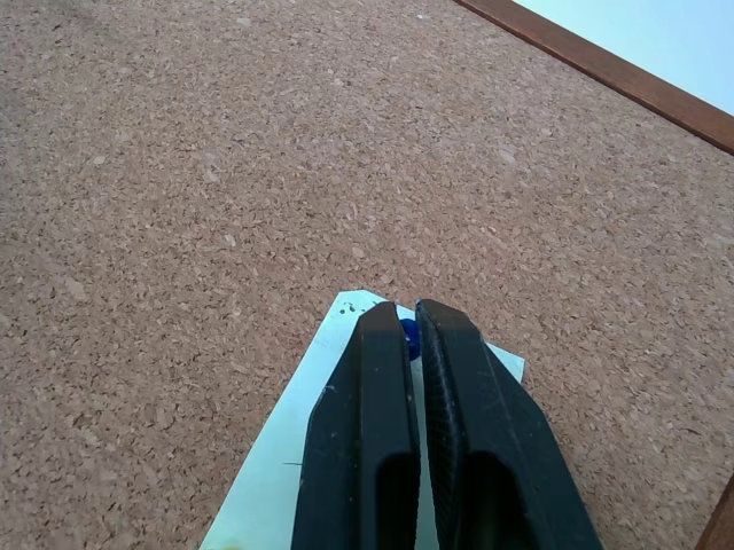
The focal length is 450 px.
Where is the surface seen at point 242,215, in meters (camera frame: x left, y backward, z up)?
(0.034, -0.130, 0.017)

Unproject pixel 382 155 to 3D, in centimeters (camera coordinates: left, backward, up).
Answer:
(-0.7, -14.6, 3.9)

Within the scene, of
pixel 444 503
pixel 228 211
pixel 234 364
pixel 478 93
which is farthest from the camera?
pixel 478 93

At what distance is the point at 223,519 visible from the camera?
0.298ft

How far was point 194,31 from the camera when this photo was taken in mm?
175

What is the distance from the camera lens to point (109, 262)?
0.120m

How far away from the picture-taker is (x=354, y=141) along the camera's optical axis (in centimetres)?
14.9

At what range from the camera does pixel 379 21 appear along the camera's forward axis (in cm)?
18.6

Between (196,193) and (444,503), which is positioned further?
(196,193)

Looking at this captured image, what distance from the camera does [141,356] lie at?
108 mm

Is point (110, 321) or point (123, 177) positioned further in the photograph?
point (123, 177)

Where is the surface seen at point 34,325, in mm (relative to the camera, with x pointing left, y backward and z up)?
(81, -110, -12)

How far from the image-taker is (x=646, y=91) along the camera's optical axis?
17.0cm

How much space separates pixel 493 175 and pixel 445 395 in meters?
0.096

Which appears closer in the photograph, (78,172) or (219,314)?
(219,314)

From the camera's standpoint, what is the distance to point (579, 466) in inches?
3.96

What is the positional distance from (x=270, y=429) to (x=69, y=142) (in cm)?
11.3

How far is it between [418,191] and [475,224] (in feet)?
0.066

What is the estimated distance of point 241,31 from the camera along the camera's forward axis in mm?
177

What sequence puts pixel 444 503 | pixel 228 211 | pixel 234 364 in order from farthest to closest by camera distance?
pixel 228 211 > pixel 234 364 > pixel 444 503

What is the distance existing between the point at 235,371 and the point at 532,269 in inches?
3.31

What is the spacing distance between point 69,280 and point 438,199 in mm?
105
